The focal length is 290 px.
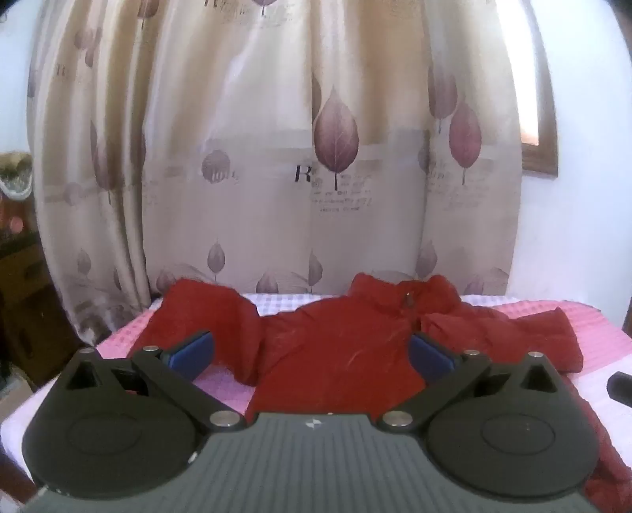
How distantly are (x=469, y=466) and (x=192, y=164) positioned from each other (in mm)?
720

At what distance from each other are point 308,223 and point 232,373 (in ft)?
1.219

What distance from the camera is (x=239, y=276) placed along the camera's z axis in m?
0.735

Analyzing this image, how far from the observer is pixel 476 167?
55.1 cm

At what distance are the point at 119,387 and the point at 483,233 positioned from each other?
0.706m

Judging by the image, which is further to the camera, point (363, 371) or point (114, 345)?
point (114, 345)

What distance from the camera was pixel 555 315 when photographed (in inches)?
16.80

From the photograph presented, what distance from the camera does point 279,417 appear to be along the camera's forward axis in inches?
2.40

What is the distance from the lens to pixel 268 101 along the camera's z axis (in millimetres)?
574

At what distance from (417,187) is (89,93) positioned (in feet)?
2.993

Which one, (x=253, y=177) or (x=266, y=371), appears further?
(x=253, y=177)

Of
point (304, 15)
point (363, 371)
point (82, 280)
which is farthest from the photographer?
point (82, 280)

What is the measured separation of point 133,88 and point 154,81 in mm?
69

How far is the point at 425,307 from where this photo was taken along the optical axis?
0.543 m

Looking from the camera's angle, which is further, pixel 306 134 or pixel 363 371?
pixel 306 134

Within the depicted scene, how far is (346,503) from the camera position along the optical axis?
37 millimetres

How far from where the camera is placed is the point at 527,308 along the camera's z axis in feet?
1.875

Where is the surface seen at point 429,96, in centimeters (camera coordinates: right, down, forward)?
(24.7, -35.0, 51.4)

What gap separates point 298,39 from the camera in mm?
498

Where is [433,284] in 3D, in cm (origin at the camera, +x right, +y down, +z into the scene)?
(25.3, 4.4, 58.2)

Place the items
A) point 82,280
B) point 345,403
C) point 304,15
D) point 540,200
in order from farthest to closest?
point 82,280, point 540,200, point 304,15, point 345,403

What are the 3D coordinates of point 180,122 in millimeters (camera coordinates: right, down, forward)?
(-305, -326, 581)

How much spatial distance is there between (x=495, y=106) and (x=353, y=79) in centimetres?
33.2
